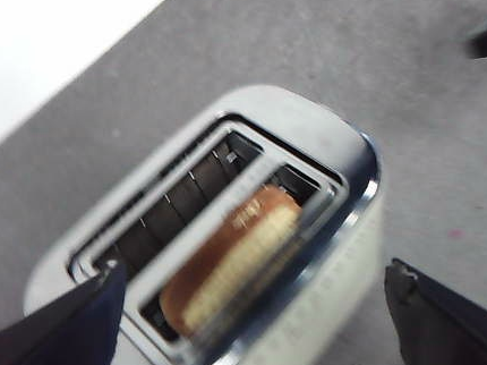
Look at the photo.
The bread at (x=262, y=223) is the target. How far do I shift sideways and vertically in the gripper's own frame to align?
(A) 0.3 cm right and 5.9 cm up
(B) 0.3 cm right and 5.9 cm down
(B) 0.3 cm right and 5.9 cm down
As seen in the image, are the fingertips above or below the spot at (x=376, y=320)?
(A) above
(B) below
(A) above
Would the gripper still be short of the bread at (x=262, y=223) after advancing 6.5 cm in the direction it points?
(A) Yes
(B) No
(A) Yes
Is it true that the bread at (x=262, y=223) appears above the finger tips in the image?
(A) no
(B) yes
(B) yes
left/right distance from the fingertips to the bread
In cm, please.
0.3 cm right.
